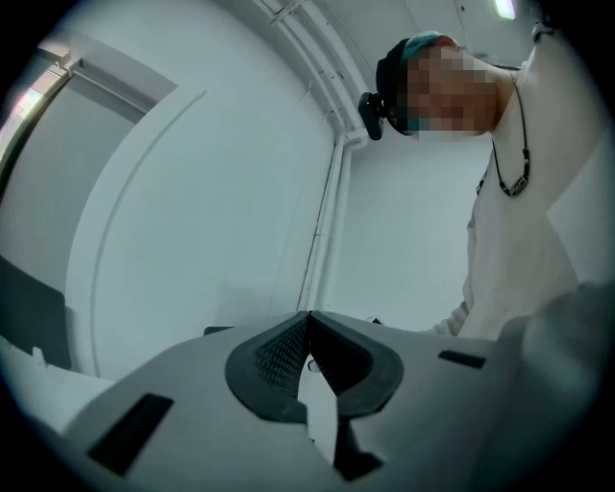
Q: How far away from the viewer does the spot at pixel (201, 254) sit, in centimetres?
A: About 46.3 cm
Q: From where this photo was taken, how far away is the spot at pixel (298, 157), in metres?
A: About 0.891 m
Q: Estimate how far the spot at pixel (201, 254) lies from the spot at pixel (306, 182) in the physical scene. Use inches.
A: About 30.6 in
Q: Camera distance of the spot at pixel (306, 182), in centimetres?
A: About 96.0 cm
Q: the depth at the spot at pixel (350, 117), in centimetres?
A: About 109.7 cm
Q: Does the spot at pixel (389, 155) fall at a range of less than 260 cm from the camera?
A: Yes
